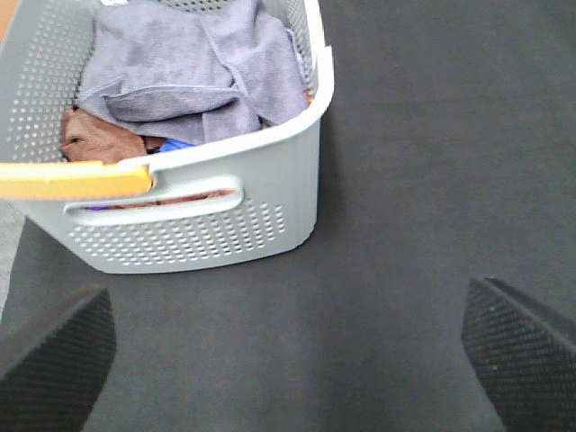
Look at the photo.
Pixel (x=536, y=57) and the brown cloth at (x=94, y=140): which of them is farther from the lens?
pixel (x=536, y=57)
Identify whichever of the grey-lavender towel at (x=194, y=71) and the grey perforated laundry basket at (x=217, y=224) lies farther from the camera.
grey-lavender towel
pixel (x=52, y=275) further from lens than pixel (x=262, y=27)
No.
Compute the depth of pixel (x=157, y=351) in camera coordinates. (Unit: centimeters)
39.7
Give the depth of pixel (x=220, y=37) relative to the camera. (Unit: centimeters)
50.4
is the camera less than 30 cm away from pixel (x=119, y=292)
No.
